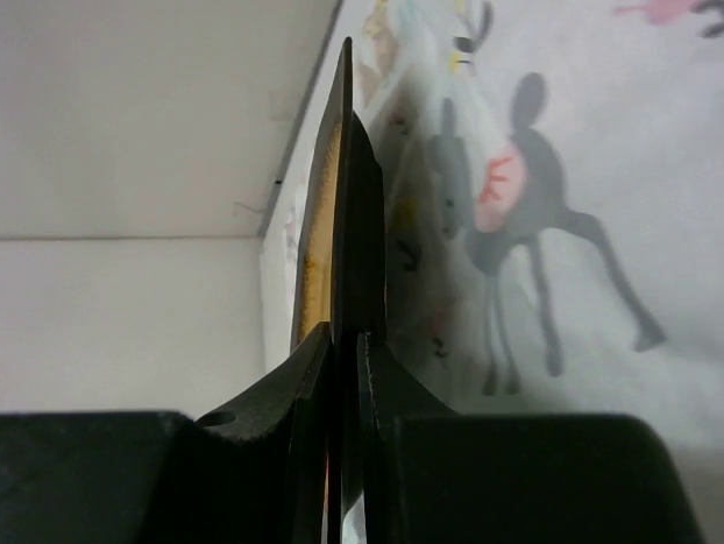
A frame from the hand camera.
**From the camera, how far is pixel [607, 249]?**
10.5 cm

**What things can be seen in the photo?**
black gripper fingers, a thin upright dark and tan object, a printed white covering, plain pale walls

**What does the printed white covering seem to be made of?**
It seems to be made of fabric or a thin, soft sheet material.

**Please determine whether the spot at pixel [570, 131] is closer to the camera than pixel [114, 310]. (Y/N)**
Y

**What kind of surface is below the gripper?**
a white surface with printed figures

